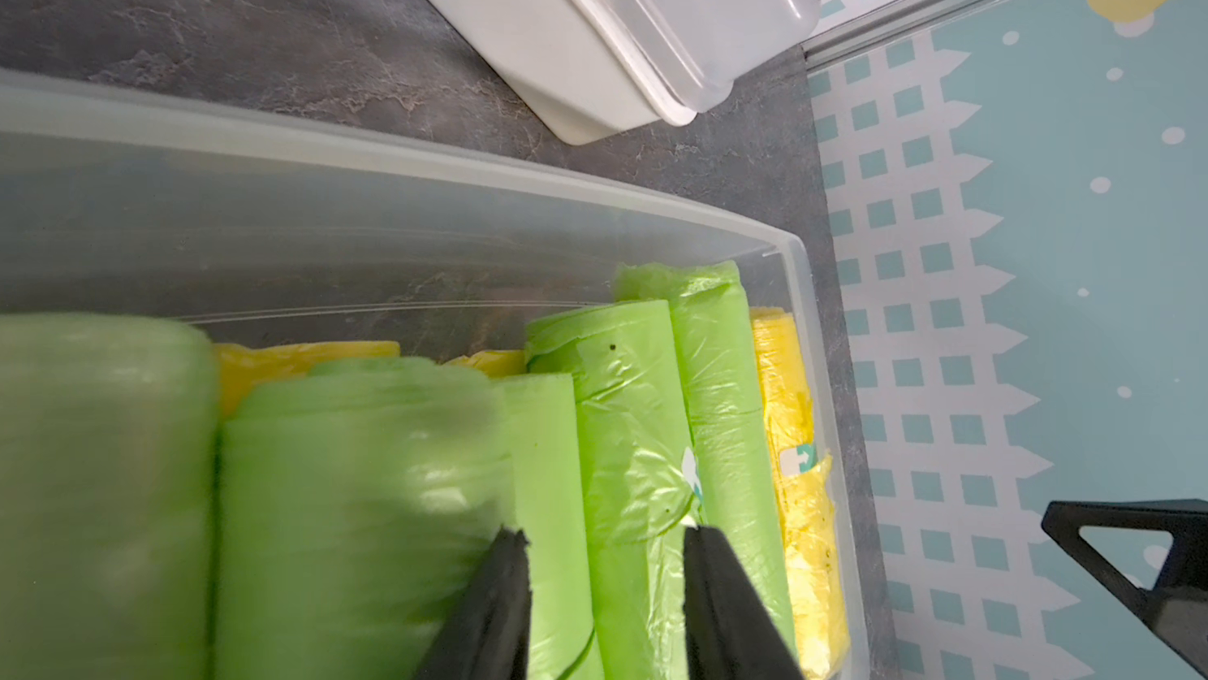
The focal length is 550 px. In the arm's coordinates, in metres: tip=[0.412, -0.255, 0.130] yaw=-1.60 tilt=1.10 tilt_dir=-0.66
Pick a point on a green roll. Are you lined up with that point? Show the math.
Green roll: pixel (12, 443)
Going straight down, the gripper lands at: (306, 521)
Error right in the picture ≈ -0.075 m
Error up in the picture ≈ 0.018 m
Picture right, in the arm's axes = (cos(yaw), sin(yaw)) = (cos(-1.60), sin(-1.60)) = (-0.029, -1.000)
Picture up, in the arm's axes = (-sin(yaw), cos(yaw)) = (1.000, -0.029)
Move = error right · picture right + error up · picture up = -0.075 · (-0.029, -1.000) + 0.018 · (1.000, -0.029) = (0.020, 0.074) m
Goal = tip + move = (0.412, -0.255) + (0.020, 0.074) = (0.432, -0.181) m
Length of the move = √(0.020² + 0.074²) = 0.077 m
Lined up (within 0.02 m)? 0.077 ≥ 0.02, so no
